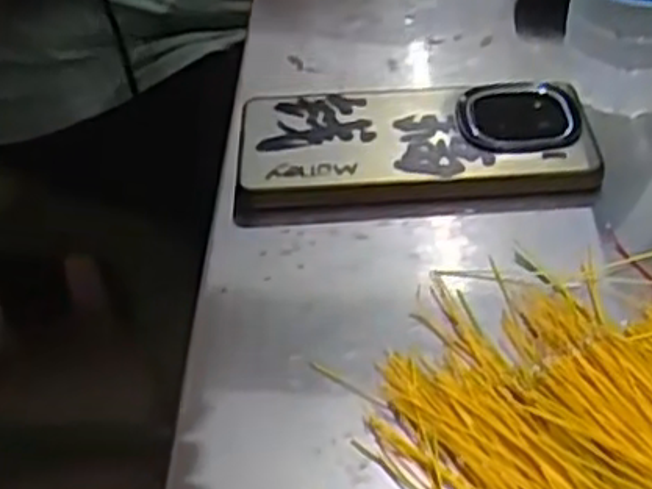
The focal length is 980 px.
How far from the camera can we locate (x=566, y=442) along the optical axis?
0.311m

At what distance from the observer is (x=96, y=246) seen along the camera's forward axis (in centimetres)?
103.4

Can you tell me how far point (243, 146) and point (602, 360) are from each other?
0.199 meters

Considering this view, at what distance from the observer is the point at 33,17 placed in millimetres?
769

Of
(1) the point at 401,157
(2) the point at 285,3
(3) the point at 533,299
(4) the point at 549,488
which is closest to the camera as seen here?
(4) the point at 549,488

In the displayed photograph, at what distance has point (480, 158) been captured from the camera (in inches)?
17.03

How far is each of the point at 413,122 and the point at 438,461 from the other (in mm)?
185

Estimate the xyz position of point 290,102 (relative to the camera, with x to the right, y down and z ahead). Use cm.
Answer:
(-1.7, -6.9, 48.1)

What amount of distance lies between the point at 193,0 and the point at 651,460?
2.055ft

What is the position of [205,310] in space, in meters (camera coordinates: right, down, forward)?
(-0.048, 0.027, 0.397)

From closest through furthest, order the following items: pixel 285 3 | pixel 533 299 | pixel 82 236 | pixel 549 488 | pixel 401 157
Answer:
pixel 549 488 < pixel 533 299 < pixel 401 157 < pixel 285 3 < pixel 82 236

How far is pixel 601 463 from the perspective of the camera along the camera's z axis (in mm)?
302

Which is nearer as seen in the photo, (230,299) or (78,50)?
(230,299)

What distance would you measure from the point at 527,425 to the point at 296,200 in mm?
159

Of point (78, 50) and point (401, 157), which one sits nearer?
point (401, 157)

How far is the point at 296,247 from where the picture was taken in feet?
1.347

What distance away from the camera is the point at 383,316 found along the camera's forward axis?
1.271 ft

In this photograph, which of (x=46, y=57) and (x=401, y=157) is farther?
(x=46, y=57)

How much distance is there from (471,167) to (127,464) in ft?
2.896

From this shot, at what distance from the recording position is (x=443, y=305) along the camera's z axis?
1.247ft

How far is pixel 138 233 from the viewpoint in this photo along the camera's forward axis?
99.7cm

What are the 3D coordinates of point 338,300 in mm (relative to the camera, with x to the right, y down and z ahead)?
(5, 23, 398)

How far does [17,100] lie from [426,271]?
540mm
